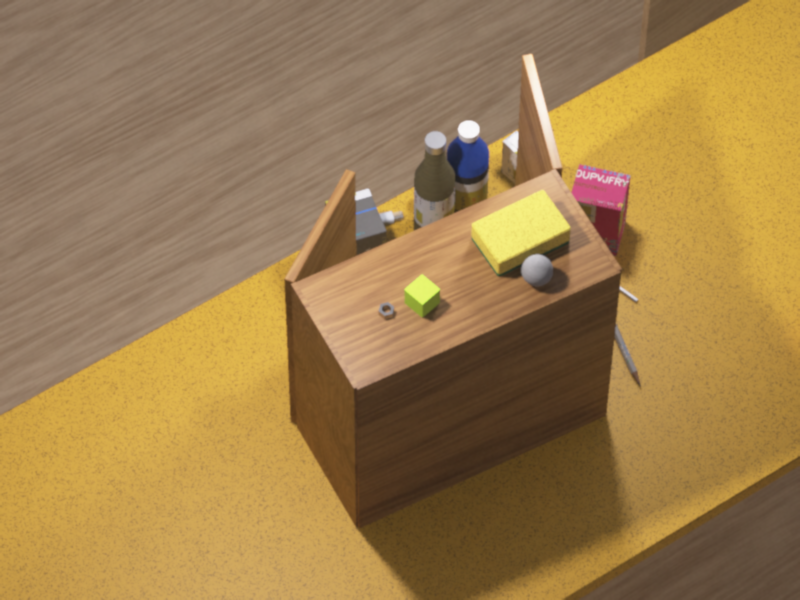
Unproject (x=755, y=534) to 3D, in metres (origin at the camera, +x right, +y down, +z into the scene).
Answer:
(0.585, 0.386, 5.801)

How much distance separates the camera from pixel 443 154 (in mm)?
5101

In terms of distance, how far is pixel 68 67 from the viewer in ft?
20.687

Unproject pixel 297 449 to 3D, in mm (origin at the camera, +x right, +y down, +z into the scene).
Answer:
(-147, 215, 5075)

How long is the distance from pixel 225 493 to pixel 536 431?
45.3cm

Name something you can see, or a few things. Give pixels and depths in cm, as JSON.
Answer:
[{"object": "ball", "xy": [537, 270], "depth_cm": 473.8}, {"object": "box", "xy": [603, 202], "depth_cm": 515.9}]

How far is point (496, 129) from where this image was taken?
623.6 cm

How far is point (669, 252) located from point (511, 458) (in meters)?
0.430

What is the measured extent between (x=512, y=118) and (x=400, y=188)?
0.817 ft

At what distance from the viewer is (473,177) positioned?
518.8 centimetres

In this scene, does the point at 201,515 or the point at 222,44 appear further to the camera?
the point at 222,44

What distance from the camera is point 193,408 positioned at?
511.1 centimetres

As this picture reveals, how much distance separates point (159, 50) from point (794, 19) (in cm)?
133.7

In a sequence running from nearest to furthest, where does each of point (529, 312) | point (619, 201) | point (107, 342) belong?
point (529, 312) < point (619, 201) < point (107, 342)

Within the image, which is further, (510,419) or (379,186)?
(379,186)

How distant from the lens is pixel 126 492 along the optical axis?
503.6cm

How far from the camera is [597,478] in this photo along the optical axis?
5051mm

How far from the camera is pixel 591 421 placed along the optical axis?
5099 millimetres
